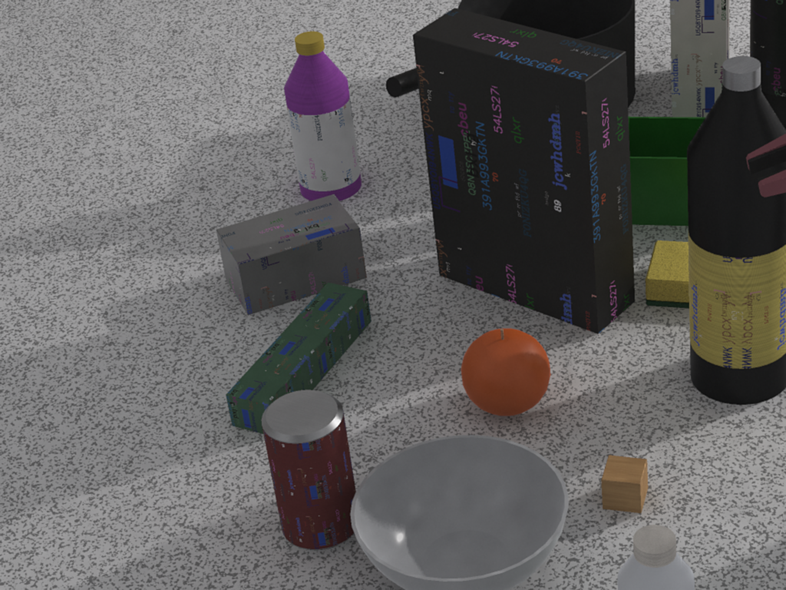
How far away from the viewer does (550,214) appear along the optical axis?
1610 mm

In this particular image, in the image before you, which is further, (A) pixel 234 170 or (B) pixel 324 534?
(A) pixel 234 170

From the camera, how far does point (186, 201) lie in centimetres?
193.5

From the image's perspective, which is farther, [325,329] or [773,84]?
[773,84]

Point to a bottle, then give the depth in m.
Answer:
(736, 247), 1.451 m

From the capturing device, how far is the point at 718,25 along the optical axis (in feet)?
5.985

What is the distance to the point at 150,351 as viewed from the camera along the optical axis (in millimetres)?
1707

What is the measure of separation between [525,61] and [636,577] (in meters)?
0.508

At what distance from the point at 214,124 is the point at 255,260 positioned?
1.348 feet

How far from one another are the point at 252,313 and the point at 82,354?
17.0 cm

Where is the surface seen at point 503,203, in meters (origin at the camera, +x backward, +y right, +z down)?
(-1.645, 0.103, -0.085)

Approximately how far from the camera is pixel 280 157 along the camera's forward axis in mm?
1994

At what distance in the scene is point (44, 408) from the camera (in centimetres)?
164.9

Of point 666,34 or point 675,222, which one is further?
point 666,34

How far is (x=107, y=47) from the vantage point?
228.2 centimetres

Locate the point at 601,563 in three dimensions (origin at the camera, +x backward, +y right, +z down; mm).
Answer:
(-1398, 166, 214)

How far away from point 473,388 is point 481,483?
0.365 ft

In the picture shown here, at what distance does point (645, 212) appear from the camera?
1.788 m
